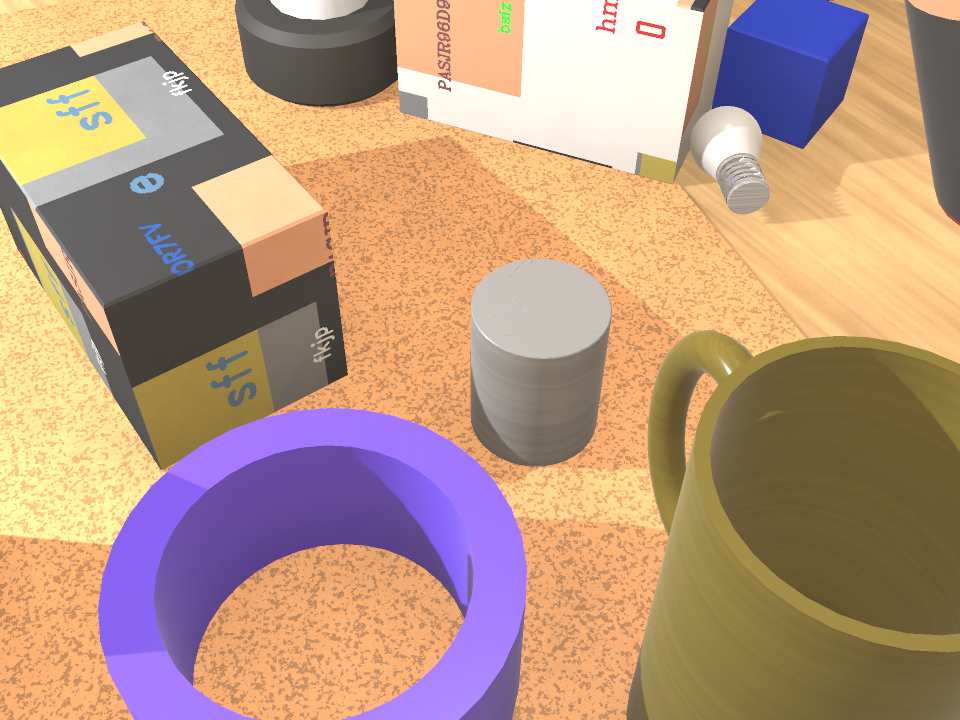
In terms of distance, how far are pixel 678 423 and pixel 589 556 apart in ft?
0.199

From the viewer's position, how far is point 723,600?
7.68 inches

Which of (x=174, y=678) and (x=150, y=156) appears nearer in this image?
(x=174, y=678)

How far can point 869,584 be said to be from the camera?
0.268 m

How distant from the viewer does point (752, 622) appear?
0.190m

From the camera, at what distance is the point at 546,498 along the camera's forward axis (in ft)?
1.085

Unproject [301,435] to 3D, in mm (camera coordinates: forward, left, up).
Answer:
(286, 47, -20)

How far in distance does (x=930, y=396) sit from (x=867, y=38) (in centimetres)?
34.3

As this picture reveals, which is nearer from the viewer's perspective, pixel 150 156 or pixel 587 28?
pixel 150 156

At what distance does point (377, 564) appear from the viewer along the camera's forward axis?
0.315 meters

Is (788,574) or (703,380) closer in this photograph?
(788,574)

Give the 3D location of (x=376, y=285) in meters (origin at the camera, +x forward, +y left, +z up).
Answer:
(0.393, 0.038, 0.027)

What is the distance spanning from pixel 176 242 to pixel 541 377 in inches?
4.29

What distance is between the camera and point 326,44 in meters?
0.442

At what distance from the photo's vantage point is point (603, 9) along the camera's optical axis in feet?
1.282

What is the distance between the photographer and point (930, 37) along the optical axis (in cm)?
20.3

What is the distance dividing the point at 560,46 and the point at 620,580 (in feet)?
0.681
